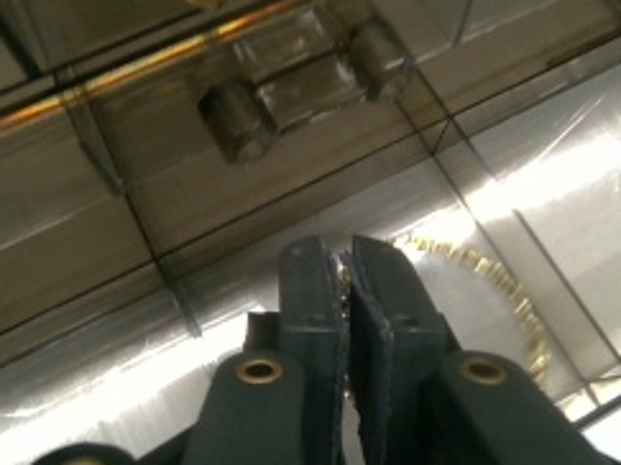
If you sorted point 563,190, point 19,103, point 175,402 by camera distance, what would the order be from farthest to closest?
point 563,190, point 175,402, point 19,103

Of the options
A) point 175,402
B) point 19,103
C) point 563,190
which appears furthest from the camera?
point 563,190

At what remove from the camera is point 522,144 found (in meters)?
0.15

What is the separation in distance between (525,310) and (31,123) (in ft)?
0.36

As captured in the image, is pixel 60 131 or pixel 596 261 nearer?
pixel 60 131

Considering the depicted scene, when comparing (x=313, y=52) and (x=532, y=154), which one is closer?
(x=313, y=52)

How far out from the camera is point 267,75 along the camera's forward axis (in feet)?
0.29

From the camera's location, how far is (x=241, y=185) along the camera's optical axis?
14.1 centimetres

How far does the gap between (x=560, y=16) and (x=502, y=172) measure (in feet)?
0.17

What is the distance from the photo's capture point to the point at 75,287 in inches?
5.17

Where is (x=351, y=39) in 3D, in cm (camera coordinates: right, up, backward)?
(0.6, 3.1, -9.2)

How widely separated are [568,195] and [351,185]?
55 millimetres

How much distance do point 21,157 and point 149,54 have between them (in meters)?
0.03

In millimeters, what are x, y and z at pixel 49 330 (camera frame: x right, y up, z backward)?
(-62, -23, -128)

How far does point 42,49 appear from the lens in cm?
6.6

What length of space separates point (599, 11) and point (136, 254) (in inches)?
5.71

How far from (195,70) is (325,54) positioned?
0.074 feet

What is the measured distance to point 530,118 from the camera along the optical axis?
15.2 centimetres

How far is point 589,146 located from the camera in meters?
0.15

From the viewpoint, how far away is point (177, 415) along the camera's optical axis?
0.12m

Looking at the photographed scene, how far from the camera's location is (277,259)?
13.6 centimetres

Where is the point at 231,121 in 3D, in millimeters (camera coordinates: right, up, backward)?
(-12, 17, -86)

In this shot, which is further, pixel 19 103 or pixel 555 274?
pixel 555 274
